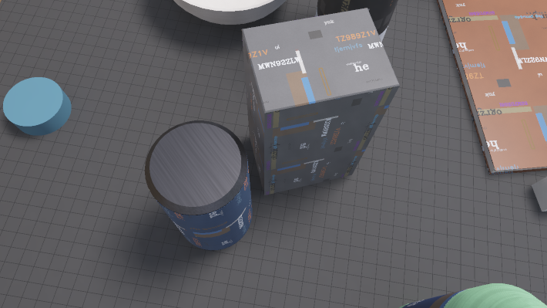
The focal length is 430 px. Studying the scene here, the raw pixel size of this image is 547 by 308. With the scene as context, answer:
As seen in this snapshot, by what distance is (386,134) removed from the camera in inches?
16.64

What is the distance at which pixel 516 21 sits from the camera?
470 mm

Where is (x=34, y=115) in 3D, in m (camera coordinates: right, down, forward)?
(-0.219, -0.035, 0.401)

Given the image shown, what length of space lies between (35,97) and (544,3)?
0.554 m

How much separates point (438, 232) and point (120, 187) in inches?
11.59

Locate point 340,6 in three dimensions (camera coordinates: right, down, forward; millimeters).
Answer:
(61, -133, 385)

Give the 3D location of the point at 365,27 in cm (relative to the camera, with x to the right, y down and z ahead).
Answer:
(6.1, -8.3, 27.8)

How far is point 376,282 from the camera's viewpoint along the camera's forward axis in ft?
1.198

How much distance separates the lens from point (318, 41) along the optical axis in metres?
0.272

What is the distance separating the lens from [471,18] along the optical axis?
0.470 metres

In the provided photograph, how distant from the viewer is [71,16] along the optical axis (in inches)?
18.58

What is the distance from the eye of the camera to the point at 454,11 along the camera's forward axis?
1.553 feet

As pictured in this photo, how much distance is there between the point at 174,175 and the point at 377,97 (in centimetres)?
13.8

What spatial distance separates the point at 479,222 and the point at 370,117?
0.180 meters

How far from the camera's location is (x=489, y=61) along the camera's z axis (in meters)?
0.447

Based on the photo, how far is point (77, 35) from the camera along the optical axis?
0.462m
